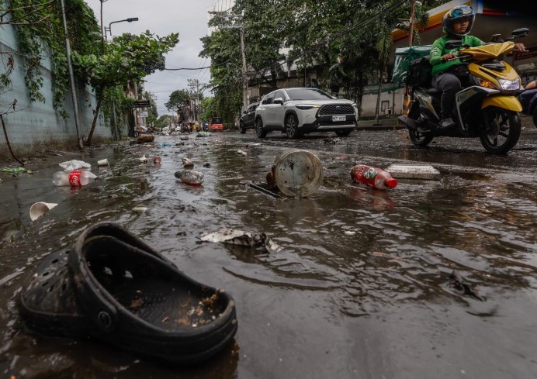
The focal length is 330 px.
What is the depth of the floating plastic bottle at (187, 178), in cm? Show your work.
Endpoints: (174, 176), (203, 179)
True size ≈ 29.5 cm
Apparent size = √((203 - 174)² + (179 - 176)²) = 29 px
Distance = focal length · true size / apparent size = 330 · 29.5 / 29 = 335.7 cm
